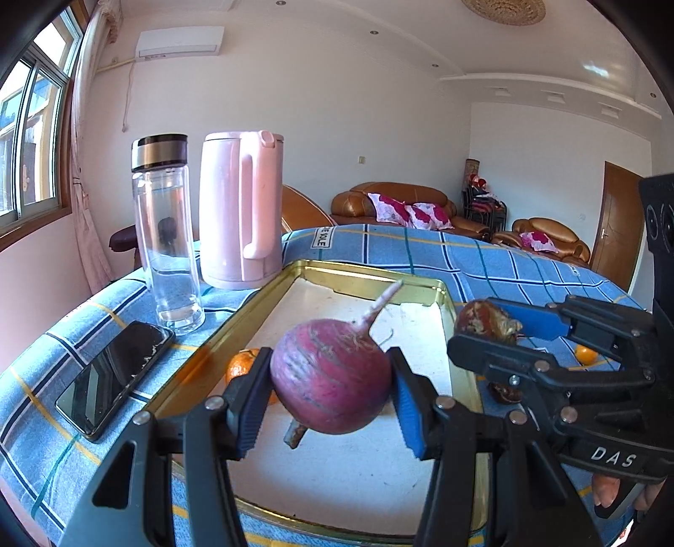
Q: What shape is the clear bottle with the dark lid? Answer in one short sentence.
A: It is a tall, narrow cylinder.
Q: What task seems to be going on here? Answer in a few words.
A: Moving a root vegetable with a gripper
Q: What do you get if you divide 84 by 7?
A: It comes to 12
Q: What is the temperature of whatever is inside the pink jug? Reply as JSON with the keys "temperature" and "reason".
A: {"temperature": null, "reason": "The photo can't show how hot or cold the contents are."}
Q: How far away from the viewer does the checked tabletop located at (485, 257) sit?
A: ~17 in
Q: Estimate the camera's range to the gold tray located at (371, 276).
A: ~13 in
